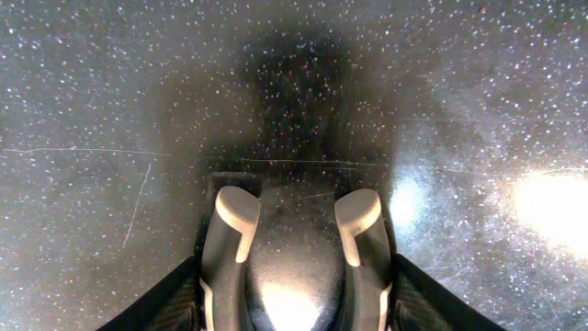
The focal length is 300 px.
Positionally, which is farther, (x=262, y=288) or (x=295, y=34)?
(x=262, y=288)

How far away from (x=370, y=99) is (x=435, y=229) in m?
0.047

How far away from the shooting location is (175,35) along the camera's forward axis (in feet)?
0.253

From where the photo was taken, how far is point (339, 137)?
0.086 metres

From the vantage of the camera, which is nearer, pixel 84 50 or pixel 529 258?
pixel 84 50

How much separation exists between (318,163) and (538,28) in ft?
0.223

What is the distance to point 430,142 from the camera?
86 mm

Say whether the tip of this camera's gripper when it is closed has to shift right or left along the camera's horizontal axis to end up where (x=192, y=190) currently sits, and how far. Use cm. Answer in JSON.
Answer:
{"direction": "left", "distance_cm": 2.9}

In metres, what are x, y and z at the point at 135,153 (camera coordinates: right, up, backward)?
(-0.044, 0.004, -0.086)

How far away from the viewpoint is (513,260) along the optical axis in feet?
0.323

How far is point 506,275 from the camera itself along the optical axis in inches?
3.94

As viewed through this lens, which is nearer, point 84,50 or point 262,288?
point 84,50

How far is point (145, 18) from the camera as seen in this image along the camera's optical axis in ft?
0.249

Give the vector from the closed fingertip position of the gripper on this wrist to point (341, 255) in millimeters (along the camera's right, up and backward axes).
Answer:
(17, 7, -1)

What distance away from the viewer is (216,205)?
0.082 metres

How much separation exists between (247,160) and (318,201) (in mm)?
25

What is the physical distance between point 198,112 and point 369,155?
5.0 cm

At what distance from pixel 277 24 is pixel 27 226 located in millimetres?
98

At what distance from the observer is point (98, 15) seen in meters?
0.075

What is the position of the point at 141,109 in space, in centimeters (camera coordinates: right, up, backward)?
(-4.1, 1.6, -8.3)

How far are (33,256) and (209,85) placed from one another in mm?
81

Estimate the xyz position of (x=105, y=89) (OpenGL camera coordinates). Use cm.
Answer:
(-5.0, 2.1, -8.1)

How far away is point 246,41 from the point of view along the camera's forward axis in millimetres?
78

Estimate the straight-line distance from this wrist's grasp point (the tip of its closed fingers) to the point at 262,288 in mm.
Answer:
11
